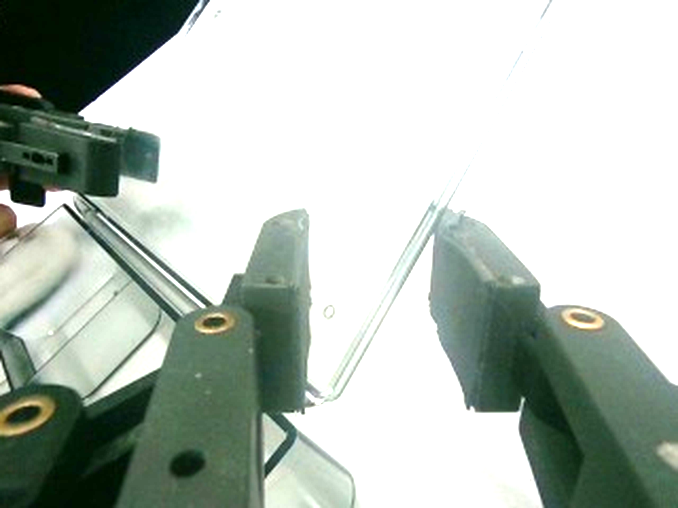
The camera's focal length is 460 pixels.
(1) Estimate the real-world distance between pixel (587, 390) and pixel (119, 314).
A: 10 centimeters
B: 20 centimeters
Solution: B: 20 centimeters
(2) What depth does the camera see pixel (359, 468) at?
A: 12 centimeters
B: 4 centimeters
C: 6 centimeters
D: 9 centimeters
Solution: A: 12 centimeters
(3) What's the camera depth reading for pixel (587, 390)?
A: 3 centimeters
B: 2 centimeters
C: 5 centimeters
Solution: C: 5 centimeters
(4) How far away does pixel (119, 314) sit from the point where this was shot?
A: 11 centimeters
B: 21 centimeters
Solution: B: 21 centimeters
